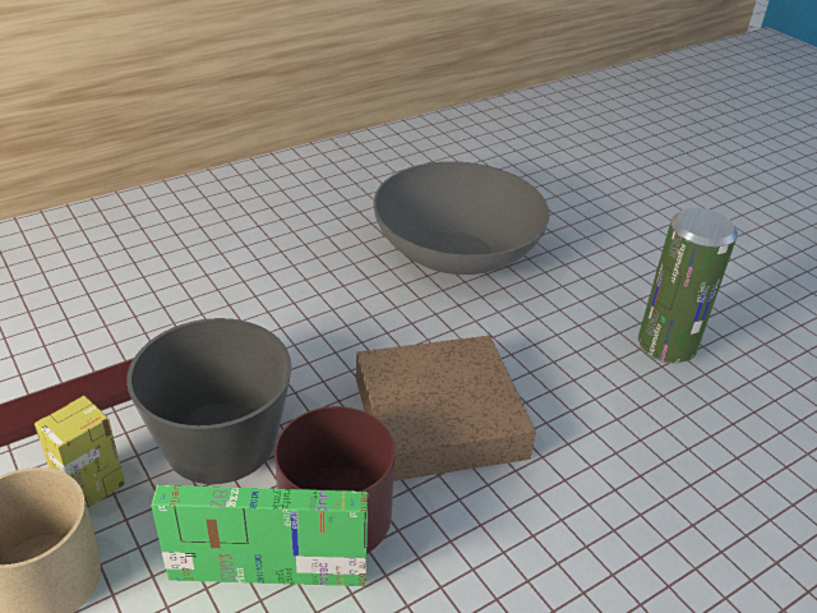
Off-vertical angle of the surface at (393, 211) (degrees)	41
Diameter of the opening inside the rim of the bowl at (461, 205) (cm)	16.8
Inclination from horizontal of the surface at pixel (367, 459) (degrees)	90
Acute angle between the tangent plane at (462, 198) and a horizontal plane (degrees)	44
